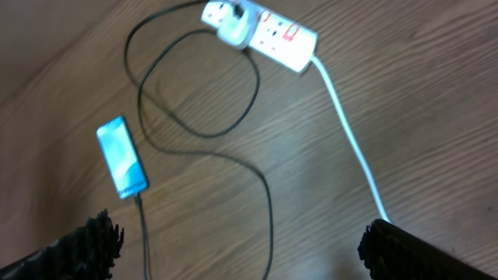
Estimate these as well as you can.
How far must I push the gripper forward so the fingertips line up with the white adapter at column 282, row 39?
35.8 centimeters
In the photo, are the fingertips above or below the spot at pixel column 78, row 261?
Above
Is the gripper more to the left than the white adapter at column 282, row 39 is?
Yep
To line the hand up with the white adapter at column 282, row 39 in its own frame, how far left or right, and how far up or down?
5.5 centimeters to the right; 4.9 centimeters up
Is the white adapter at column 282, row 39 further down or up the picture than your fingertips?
Up
